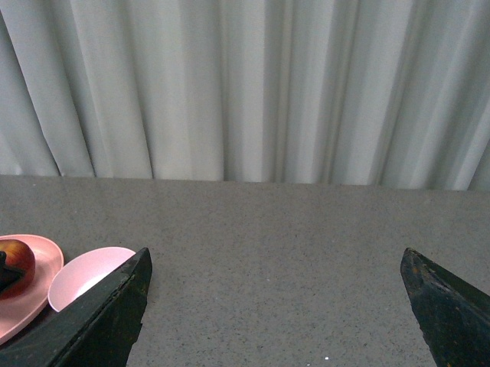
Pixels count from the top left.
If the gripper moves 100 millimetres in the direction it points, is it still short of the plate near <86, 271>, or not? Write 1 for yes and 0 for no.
1

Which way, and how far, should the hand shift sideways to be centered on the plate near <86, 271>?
left 24 centimetres

